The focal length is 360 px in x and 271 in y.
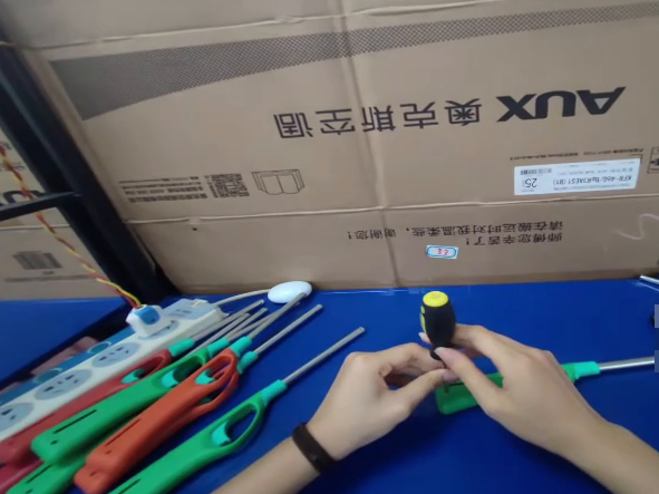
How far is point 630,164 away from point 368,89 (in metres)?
0.319

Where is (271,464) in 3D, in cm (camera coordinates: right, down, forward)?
(-3.1, 18.9, 27.9)

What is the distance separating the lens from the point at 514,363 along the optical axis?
229mm

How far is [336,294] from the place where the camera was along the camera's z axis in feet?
1.811

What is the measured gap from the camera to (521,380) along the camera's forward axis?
0.225m

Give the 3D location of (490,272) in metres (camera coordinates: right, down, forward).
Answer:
(0.231, 0.051, 0.482)

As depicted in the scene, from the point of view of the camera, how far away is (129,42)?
1.409 ft

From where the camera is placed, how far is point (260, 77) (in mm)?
402

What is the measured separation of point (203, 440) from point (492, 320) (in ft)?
1.325

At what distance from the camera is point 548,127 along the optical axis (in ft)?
1.074

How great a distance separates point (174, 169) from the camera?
0.515 metres

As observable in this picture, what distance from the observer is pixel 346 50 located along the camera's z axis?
35.4 cm

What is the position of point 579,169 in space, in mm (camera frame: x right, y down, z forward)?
(286, -117, 345)

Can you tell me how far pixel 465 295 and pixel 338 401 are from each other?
12.43 inches

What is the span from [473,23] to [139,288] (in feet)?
2.098

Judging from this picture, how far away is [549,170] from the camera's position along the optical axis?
35.8 centimetres

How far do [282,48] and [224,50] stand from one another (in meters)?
0.063

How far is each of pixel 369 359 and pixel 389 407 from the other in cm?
4.4
